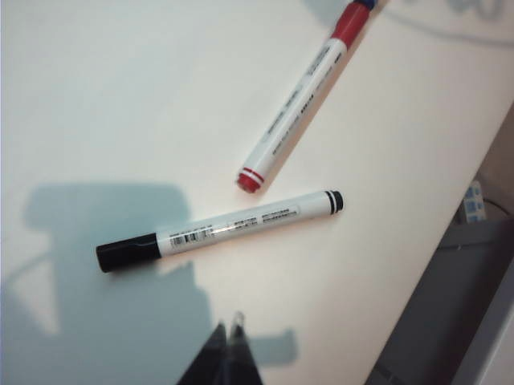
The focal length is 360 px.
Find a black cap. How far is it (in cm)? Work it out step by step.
Location: (120, 254)
Edge pixels: (125, 240), (131, 264)
Span in pixels = √((131 - 125)² + (264 - 240)²) = 25 px
Real span ≈ 1.3 cm
Distance from the camera = focal length × real span / span in pixels = 360 × 1.3 / 25 = 18.7 cm
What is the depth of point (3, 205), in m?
0.20
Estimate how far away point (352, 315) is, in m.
0.23
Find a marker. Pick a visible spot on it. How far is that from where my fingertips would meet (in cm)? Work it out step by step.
Where the fingertips would meet: pixel (228, 339), depth ≈ 9.5 cm
Marker: pixel (259, 164), depth ≈ 21.6 cm
Ahead = object depth - fingertip depth = 21.6 - 9.5 = 12.1 cm
Right of the fingertips ≈ 0.7 cm
Down from the fingertips ≈ -5.6 cm
Distance = √(ahead² + right² + down²) = √(12.1² + 0.7² + (-5.6)²) = 13.4 cm
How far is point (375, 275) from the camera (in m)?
0.24
